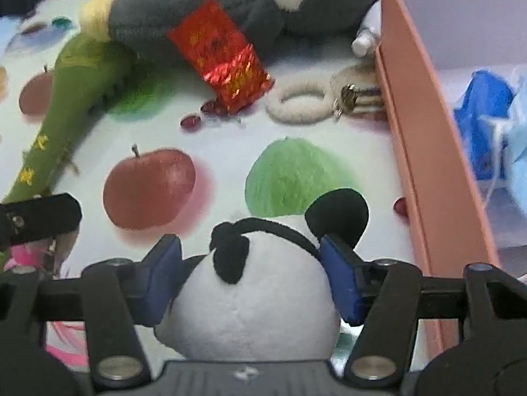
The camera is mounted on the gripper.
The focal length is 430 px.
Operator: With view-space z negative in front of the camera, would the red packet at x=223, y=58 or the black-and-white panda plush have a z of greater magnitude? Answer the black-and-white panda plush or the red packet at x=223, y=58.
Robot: the red packet
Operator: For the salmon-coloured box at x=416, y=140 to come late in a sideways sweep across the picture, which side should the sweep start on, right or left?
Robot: left
